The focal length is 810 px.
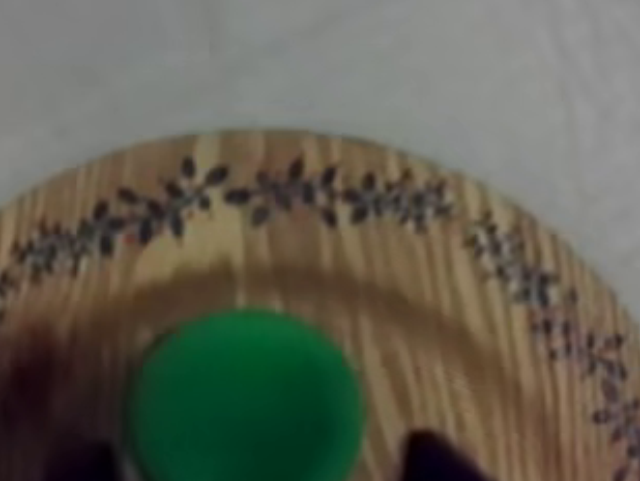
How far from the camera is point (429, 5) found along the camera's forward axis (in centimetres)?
33.6

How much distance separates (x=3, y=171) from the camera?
0.304m

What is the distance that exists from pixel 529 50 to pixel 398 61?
5.9cm

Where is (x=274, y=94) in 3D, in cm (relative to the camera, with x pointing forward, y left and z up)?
(31.9, 1.8, 5.9)

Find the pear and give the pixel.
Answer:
(241, 419)

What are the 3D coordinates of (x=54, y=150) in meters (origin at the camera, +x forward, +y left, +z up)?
(0.308, 0.106, 0.036)

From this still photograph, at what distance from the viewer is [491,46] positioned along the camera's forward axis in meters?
0.333

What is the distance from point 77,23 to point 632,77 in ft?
0.804

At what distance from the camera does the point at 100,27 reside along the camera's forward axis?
0.324 metres

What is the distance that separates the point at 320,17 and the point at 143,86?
8.0 cm

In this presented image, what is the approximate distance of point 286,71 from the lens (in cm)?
32.2

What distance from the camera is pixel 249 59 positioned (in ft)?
1.062

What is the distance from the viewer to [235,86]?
1.050 ft

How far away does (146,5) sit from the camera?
32.8 centimetres
